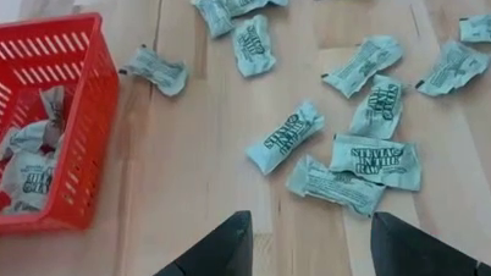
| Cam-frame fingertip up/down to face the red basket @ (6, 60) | up |
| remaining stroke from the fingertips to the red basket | 208 millimetres |
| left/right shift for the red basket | left by 216 millimetres |
